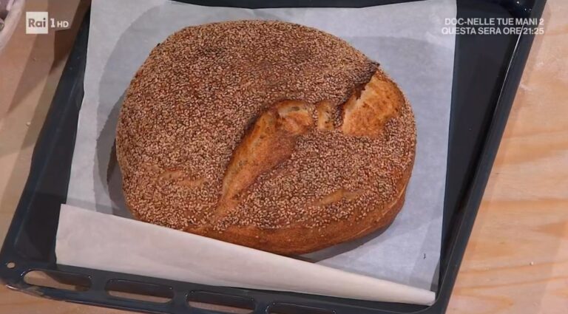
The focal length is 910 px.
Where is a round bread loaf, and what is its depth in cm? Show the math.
Location: (265, 138)
Endpoints: (118, 123), (413, 154)
Apparent size = sqrt((413 - 118)^2 + (154 - 123)^2) = 297 px
Physical size: about 29.5 cm
Distance = focal length * physical size / apparent size = 910 * 29.5 / 297 = 90.4 cm
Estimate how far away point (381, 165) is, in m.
0.907
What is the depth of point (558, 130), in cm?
100.7
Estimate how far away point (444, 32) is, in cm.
101.9
